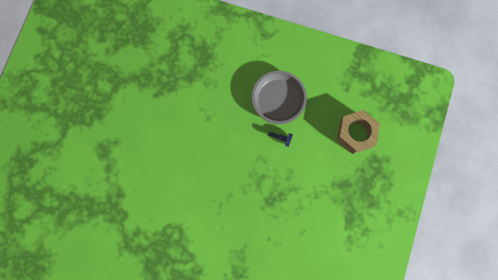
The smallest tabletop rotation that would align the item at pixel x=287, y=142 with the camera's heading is 72°.
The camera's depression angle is 79°.
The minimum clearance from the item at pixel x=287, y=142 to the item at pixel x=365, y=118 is 1.9 inches.
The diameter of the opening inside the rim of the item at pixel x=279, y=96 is 2.1 inches.
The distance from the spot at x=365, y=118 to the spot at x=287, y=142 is 3.3 inches.
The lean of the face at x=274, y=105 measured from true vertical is 90°.
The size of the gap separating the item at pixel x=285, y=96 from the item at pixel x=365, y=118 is 1.6 inches.
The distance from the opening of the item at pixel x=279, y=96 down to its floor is 0.4 inches.
